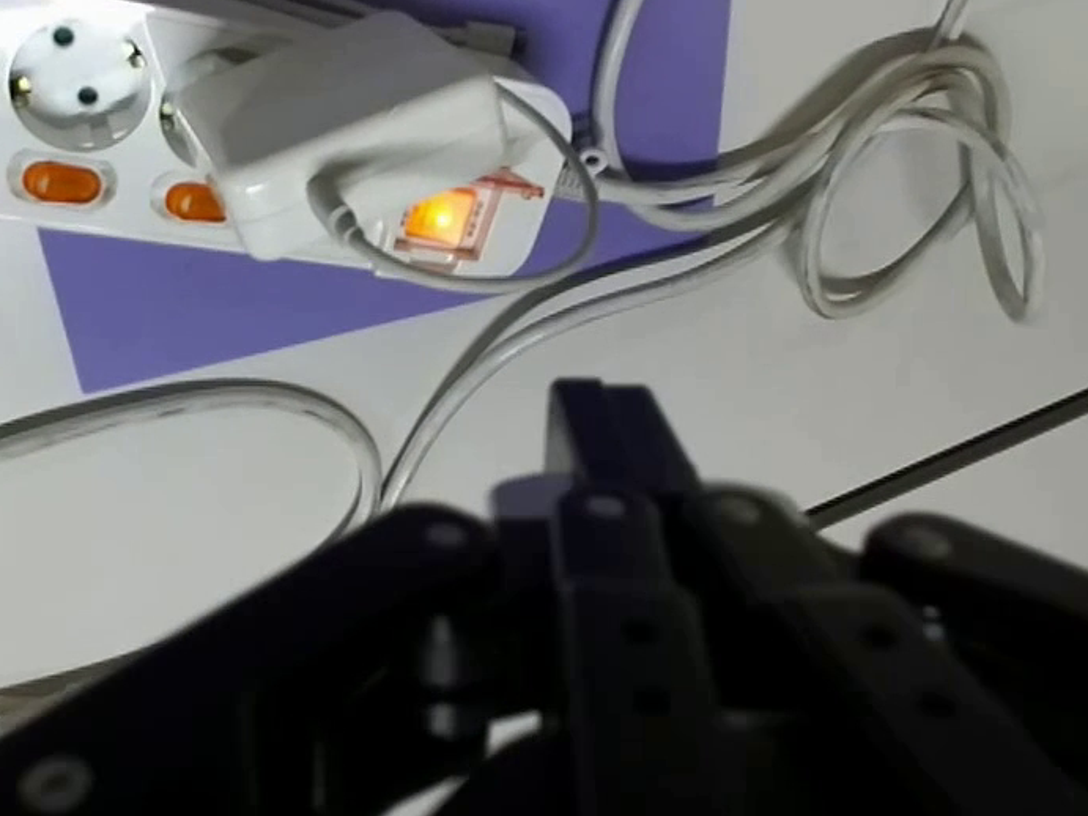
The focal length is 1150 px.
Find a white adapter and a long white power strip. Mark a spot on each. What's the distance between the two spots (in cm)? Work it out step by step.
White adapter: at (348, 123), depth ~ 28.0 cm
Long white power strip: at (747, 205), depth ~ 45.7 cm
Difference across the image ~ 15.0 cm
Depth difference = 45.7 - 28.0 = 17.7 cm
Distance = sqrt(difference across the image**2 + depth difference**2) = sqrt(15.0**2 + 17.7**2) = 23.2 cm
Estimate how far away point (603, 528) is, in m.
0.124
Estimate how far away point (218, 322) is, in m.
0.425
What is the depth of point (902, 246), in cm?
51.8
